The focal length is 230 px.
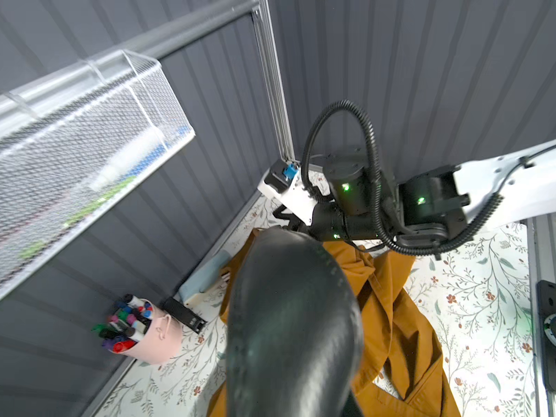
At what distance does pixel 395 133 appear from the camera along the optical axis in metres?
0.64

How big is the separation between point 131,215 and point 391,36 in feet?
2.13

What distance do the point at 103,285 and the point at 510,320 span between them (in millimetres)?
799

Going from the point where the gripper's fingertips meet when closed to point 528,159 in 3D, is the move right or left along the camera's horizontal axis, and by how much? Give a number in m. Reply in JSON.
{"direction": "right", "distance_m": 0.232}

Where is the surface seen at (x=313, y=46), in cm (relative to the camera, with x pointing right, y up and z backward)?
(9.4, 38.9, -59.4)

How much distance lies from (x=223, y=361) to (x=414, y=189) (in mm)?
484

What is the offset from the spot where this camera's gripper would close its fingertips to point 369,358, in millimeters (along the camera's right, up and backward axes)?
(163, -207, -323)

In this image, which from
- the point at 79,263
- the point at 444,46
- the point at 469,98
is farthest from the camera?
the point at 469,98

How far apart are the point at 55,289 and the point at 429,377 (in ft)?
2.11

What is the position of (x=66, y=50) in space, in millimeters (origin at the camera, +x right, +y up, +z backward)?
(-288, 202, -339)

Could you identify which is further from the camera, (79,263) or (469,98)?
(469,98)

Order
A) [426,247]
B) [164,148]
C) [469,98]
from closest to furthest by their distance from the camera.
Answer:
[426,247]
[164,148]
[469,98]

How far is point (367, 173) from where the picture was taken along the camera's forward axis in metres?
0.24

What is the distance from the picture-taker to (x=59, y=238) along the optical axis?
29.4 cm

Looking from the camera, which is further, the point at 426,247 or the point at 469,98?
the point at 469,98

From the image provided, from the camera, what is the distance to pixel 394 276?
482mm

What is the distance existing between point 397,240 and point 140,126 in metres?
0.37

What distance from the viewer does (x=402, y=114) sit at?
0.59 m

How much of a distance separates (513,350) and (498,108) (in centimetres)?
45.9

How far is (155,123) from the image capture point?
1.170 feet

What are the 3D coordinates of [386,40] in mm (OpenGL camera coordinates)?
(244, 351, -506)

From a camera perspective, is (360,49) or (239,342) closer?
(239,342)

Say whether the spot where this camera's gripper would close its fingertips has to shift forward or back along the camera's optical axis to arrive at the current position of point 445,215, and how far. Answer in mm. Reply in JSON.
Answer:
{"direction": "forward", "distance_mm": 147}

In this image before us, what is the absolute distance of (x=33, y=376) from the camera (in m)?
0.42

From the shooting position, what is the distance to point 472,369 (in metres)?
0.40

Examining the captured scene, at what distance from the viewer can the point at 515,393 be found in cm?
37.2

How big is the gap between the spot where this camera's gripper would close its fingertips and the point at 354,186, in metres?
0.19
